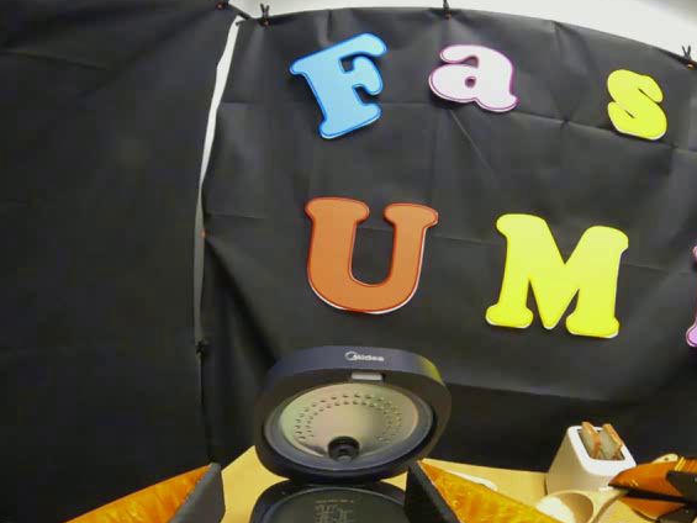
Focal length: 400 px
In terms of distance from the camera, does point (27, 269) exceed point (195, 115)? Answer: no
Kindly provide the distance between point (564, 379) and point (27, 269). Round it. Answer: 1.16m
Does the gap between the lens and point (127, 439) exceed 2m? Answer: no
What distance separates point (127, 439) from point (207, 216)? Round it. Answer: 0.68m
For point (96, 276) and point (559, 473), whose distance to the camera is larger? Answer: point (96, 276)
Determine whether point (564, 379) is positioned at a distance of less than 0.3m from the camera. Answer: no
